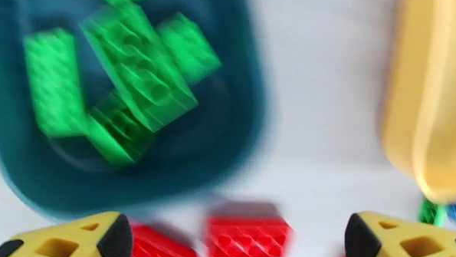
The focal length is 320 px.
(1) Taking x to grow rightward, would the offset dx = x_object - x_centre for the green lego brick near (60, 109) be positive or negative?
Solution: Negative.
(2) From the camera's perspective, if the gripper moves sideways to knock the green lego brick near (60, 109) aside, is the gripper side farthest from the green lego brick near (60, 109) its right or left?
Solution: Right.
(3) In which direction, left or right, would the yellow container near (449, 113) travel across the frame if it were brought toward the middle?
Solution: Left.
